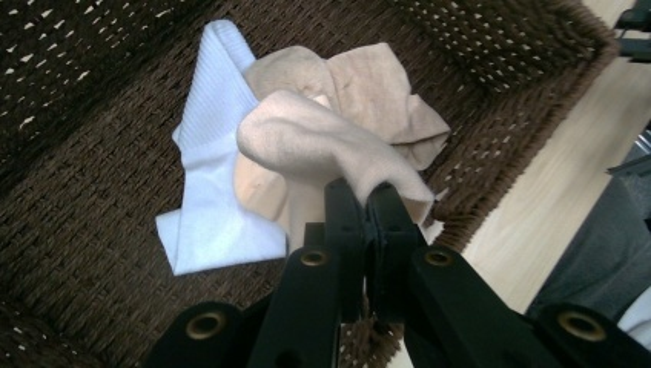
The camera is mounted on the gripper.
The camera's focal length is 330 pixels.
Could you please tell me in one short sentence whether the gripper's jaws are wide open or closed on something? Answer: The jaws are closed on a piece of beige fabric.
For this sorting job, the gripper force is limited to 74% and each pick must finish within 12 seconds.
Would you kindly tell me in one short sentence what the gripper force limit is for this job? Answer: The gripper force is limited to 74%.
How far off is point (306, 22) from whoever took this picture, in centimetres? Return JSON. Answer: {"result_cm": 29.1}
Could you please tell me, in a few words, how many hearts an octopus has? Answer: Three hearts
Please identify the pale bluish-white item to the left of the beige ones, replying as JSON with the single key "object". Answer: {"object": "sock"}
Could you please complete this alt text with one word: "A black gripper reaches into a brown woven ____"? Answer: Basket
